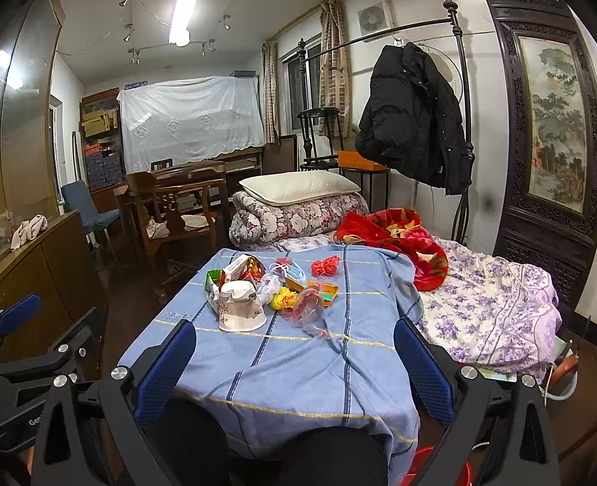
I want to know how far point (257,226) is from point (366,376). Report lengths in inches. Around 41.1 inches.
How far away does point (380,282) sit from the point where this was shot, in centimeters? The camera is 54.9 centimeters from point (380,282).
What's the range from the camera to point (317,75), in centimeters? Its depth is about 210.3 centimeters.
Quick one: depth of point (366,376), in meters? Depth: 0.311 meters.
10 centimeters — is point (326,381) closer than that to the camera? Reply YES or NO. NO
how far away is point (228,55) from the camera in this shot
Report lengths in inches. Maybe 104.9 inches.
